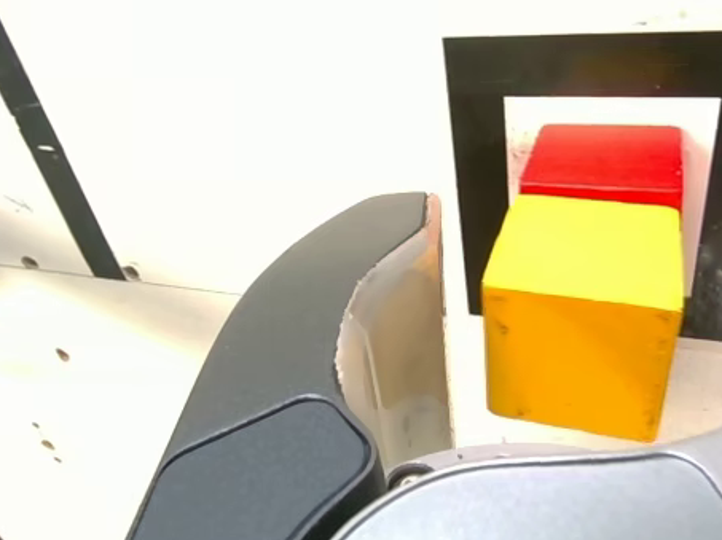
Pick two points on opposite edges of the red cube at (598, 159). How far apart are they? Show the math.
Physical span: about 4.0 cm
Endpoints: (531, 153), (683, 168)
Span in pixels = sqrt((683 - 531)^2 + (168 - 153)^2) = 153 px
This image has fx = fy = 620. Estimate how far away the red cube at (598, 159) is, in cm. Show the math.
Depth = focal length * physical span / span in pixels = 620 * 4.0 / 153 = 16.2 cm
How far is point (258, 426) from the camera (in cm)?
7.2
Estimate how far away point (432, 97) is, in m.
0.198
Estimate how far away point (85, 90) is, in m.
0.238
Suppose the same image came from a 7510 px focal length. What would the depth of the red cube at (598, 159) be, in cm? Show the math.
Depth = focal length * physical span / span in pixels = 7510 * 4.0 / 153 = 196.3 cm
